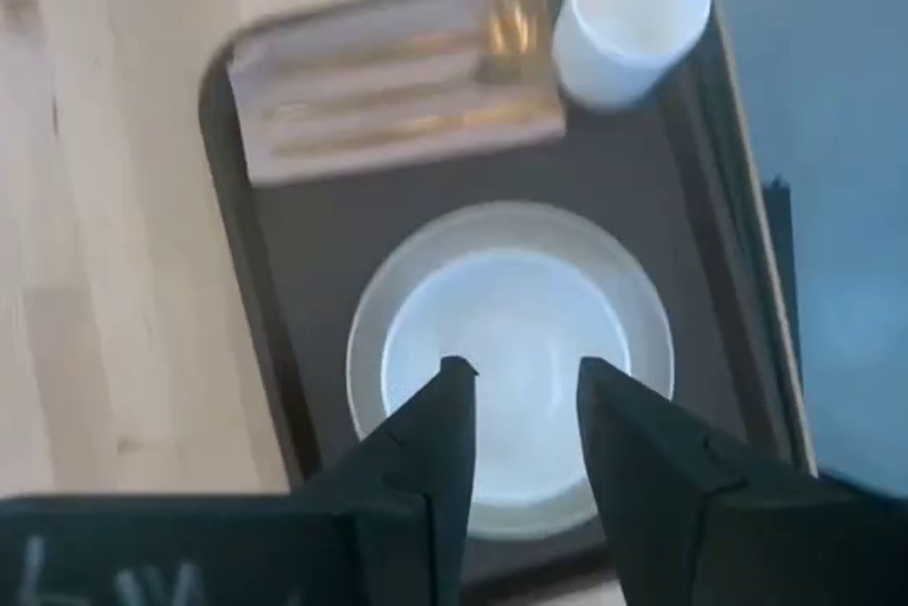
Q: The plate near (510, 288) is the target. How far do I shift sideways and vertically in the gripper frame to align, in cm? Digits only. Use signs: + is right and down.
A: 1.9, 6.2
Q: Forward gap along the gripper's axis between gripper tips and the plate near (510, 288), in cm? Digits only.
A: 24.1
